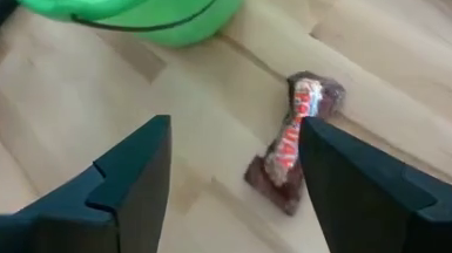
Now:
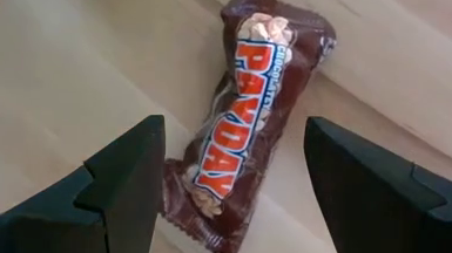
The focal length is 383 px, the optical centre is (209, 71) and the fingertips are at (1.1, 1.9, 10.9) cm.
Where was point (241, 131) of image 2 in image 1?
[296, 133]
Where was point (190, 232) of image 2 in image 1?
[267, 197]
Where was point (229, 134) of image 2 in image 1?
[292, 134]
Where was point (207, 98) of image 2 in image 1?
[277, 126]
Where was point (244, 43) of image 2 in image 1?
[298, 92]
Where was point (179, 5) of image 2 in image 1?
[262, 78]
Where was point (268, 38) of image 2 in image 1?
[310, 89]
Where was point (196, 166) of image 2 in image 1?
[273, 153]
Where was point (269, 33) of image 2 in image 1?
[311, 87]
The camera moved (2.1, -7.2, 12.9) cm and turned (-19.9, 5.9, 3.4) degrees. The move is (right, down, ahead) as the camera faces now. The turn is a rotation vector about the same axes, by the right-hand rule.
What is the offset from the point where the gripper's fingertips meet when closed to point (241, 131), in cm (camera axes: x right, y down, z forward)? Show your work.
Same point in image 1: (296, 133)
Lens distortion: small
With the camera's turn undone = (296, 133) rotated by (19.9, -5.9, -3.4) degrees = (255, -5)
Parallax in y = -5 - 131 = -136 px
Pixels from centre = -5 - 71 = -76 px
Depth = (focal length * move down - pixels from centre * move ahead) / parallax = (383 * (-7.2) - (-76) * 12.9) / (-136) = (-2757.6 - (-980.4)) / (-136) = -1777.2 / (-136) = 13.1 cm
Right of the camera = (x - centre x) * depth / focal length = (241 - 209) * 13.1 / 383 = 1.1 cm
Down from the camera = (y - centre y) * depth / focal length = (131 - 71) * 13.1 / 383 = 2.1 cm
From the fingertips = (right, down, depth) - fingertips = (1.1, 2.1, 13.1) - (1.1, 1.9, 10.9) = (0.0, 0.2, 2.2) cm
Between the fingers? no
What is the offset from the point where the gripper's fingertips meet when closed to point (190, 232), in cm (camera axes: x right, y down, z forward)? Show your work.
Same point in image 1: (267, 197)
Lens distortion: small
With the camera's turn undone = (267, 197) rotated by (19.9, -5.9, -3.4) degrees = (228, 57)
Parallax in y = 57 - 232 = -175 px
Pixels from centre = 57 - 71 = -14 px
Depth = (focal length * move down - pixels from centre * move ahead) / parallax = (383 * (-7.2) - (-14) * 12.9) / (-175) = (-2757.6 - (-180.6)) / (-175) = -2577 / (-175) = 14.7 cm
Right of the camera = (x - centre x) * depth / focal length = (190 - 209) * 14.7 / 383 = -0.7 cm
Down from the camera = (y - centre y) * depth / focal length = (232 - 71) * 14.7 / 383 = 6.2 cm
From the fingertips = (right, down, depth) - fingertips = (-0.7, 6.2, 14.7) - (1.1, 1.9, 10.9) = (-1.8, 4.3, 3.8) cm
Between the fingers? no
